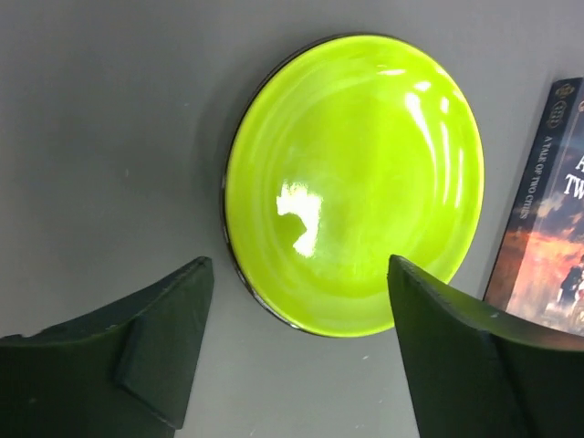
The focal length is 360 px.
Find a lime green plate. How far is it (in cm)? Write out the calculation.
Pixel: (356, 163)
Opposite edges: (353, 35), (353, 336)
Span in the image = 336 - 35 = 301 px
Physical span ~ 14.9 cm
Depth = focal length * physical span / span in the image = 360 * 14.9 / 301 = 17.8 cm
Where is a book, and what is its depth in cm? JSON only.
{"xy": [536, 283], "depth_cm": 25.7}
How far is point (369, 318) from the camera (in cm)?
19.7
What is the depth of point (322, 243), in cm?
19.3
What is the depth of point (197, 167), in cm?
16.8
